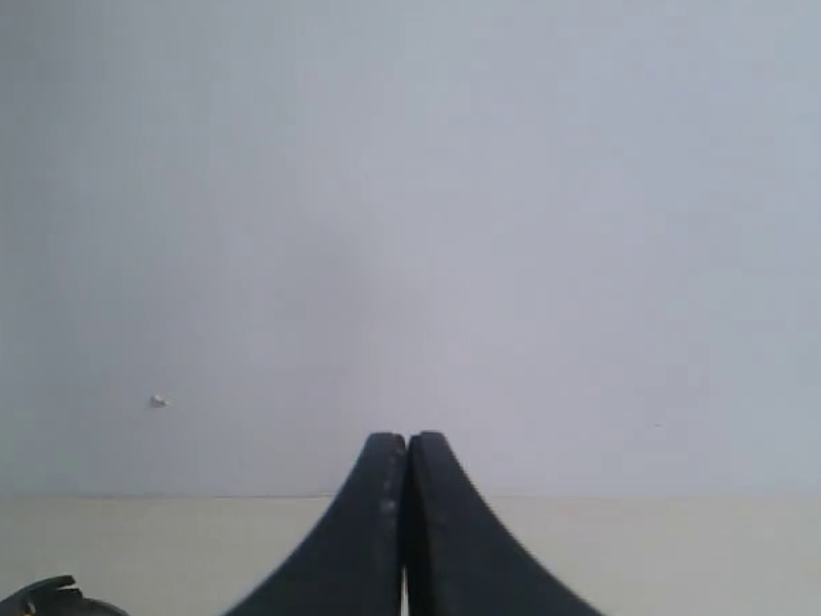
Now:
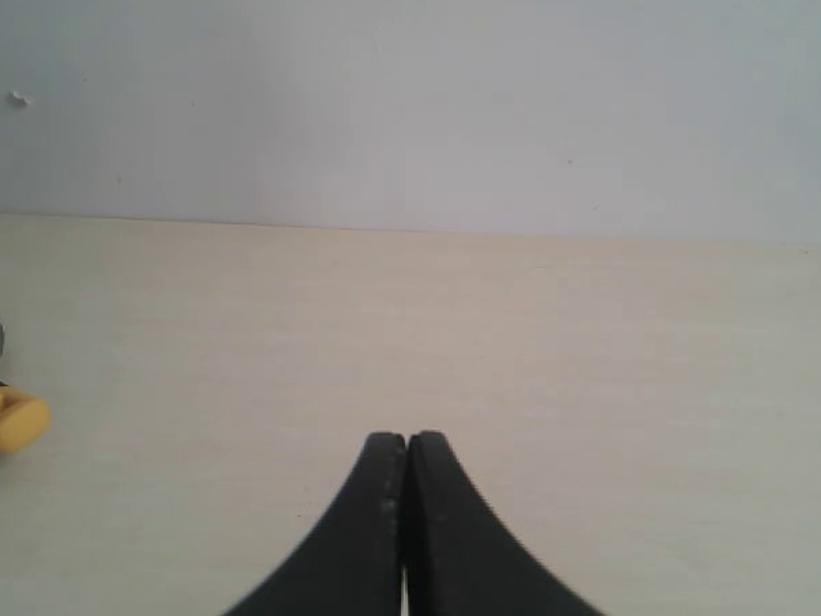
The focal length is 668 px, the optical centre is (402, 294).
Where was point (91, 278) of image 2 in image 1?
[219, 572]
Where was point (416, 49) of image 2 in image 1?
[497, 338]
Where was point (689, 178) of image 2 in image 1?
[780, 435]
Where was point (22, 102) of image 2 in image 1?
[163, 403]
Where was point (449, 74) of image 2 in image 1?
[529, 355]
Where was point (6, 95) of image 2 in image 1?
[149, 399]
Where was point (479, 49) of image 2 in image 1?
[554, 334]
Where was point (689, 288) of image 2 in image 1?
[803, 556]
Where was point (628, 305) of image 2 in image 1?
[741, 581]
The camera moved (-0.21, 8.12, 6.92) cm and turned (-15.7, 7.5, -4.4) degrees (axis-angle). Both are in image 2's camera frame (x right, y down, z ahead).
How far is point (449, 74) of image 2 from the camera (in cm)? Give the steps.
Match in image 1: (529, 355)
Lens distortion: small
Without the rotation = (529, 355) rotated by (15.7, -7.5, 4.4) degrees = (443, 177)
Shift in y = 177 - 74 = 103 px
Pixels from centre = 177 - 294 = -117 px
Depth = (focal length * move down - pixels from centre * move ahead) / shift = (668 * 8.12 - (-117) * 6.92) / 103 = (5424.16 - (-809.64)) / 103 = 6233.8 / 103 = 60.5 cm
